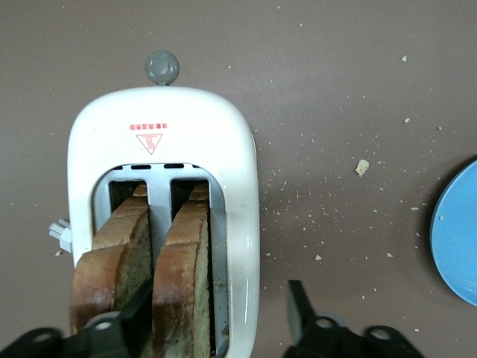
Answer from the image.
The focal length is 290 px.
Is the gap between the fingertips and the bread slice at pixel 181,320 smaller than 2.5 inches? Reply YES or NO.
YES
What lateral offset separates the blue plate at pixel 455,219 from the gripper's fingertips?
right by 26.8 centimeters
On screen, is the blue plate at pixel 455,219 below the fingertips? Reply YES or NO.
NO
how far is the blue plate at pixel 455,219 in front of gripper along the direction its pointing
18.2 centimeters
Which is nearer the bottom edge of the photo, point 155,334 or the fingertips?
point 155,334
